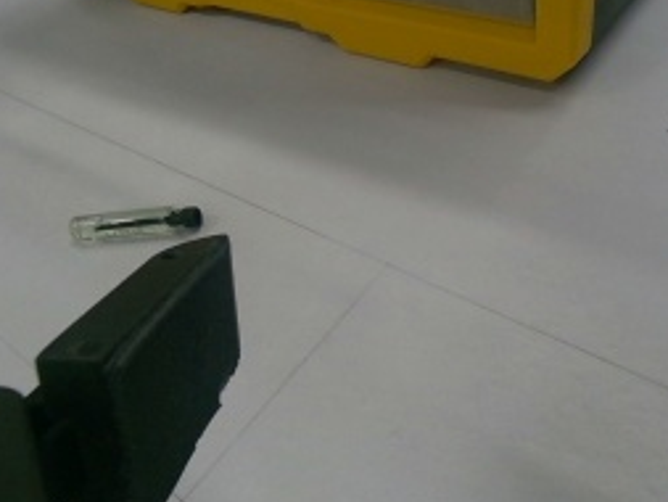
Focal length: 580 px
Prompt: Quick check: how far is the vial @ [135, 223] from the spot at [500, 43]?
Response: Roughly 16.4 centimetres.

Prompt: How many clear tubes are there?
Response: There is one clear tube.

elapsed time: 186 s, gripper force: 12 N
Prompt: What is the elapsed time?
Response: 186 s

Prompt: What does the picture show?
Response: It shows a dark gripper finger near a small capped clear tube on a white surface, with part of a yellow-edged object behind.

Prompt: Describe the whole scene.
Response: A small clear tube with a black cap lies on a white surface marked with thin lines. A dark gripper finger reaches in from the lower left, close to the tube. At the top, part of a yellow-framed object is visible.

